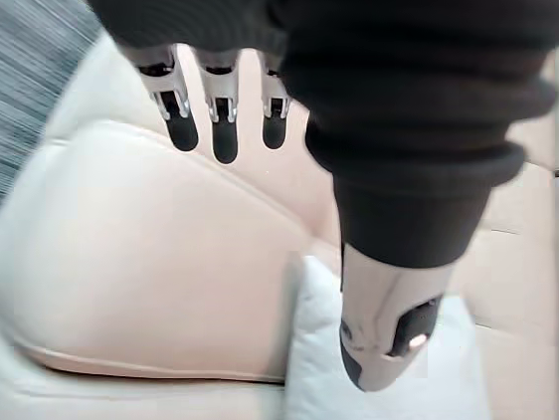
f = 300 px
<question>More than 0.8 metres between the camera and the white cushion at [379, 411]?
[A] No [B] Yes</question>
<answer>[A] No</answer>
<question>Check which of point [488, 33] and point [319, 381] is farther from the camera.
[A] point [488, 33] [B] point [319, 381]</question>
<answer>[B] point [319, 381]</answer>
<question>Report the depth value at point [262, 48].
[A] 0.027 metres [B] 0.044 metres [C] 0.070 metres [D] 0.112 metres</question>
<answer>[C] 0.070 metres</answer>
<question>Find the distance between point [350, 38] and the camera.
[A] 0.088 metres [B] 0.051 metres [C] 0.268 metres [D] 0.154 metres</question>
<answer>[B] 0.051 metres</answer>
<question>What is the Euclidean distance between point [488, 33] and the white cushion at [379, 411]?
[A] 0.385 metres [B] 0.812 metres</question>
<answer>[A] 0.385 metres</answer>
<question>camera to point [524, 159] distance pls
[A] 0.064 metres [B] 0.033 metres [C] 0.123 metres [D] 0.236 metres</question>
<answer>[A] 0.064 metres</answer>
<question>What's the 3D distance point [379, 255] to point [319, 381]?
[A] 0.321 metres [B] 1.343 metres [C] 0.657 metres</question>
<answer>[A] 0.321 metres</answer>
